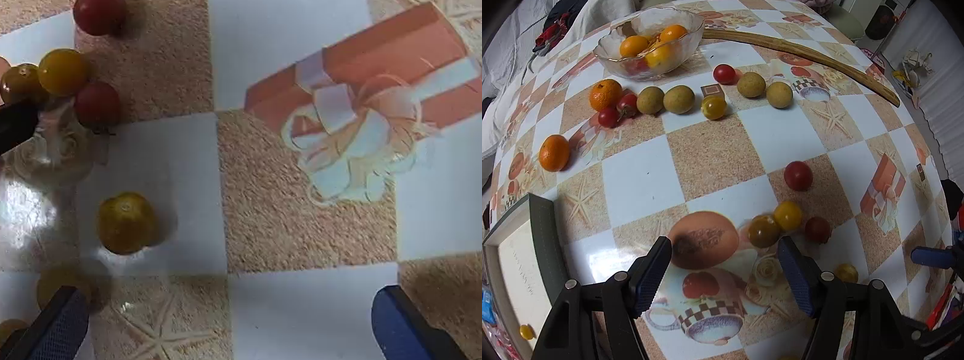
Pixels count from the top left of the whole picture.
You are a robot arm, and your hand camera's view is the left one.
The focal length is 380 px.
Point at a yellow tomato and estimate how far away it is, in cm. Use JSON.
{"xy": [125, 224], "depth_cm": 13.4}
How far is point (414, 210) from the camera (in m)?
0.132
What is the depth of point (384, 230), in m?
0.134
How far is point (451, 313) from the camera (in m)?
0.127
